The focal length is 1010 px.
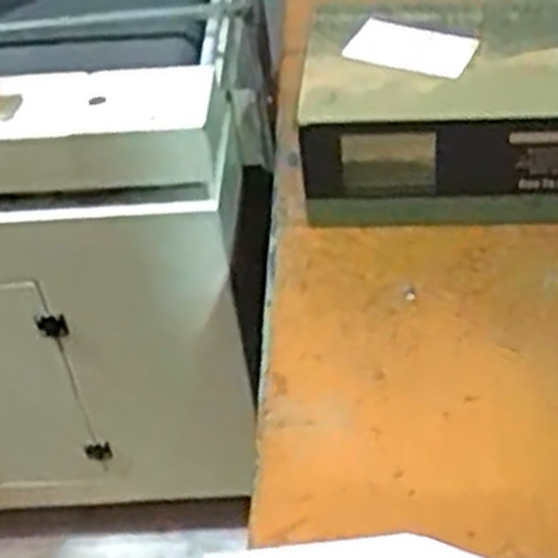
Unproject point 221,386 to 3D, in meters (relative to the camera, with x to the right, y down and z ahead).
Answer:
(-0.082, 0.157, 1.462)

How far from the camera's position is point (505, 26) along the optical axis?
1.115 m

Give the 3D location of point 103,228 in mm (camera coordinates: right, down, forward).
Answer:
(-228, -63, 1352)

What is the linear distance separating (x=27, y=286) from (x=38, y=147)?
8.56 inches

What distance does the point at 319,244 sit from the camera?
108.8 cm

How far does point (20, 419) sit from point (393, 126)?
2.792 feet

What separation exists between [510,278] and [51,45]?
797mm

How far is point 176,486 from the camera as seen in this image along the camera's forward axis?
1630mm

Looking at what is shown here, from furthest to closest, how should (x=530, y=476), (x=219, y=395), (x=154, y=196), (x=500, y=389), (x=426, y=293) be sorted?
(x=219, y=395) > (x=154, y=196) > (x=426, y=293) > (x=500, y=389) > (x=530, y=476)

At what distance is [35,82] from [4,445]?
600mm

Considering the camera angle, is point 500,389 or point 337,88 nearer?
point 500,389

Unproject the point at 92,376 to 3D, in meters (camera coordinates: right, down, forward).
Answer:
(-0.276, 0.147, 1.511)

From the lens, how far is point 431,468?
82.0cm

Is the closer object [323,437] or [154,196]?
[323,437]

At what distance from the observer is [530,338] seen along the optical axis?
3.122 feet

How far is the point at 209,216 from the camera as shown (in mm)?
1293

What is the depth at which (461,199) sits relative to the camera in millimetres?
1054

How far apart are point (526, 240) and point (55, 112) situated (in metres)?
0.628

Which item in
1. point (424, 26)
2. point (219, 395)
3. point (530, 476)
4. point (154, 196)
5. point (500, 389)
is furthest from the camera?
point (219, 395)

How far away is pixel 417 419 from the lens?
0.881 m

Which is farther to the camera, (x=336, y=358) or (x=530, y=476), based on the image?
(x=336, y=358)

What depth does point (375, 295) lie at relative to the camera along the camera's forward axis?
3.314 ft

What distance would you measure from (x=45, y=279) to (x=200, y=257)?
23.1 centimetres
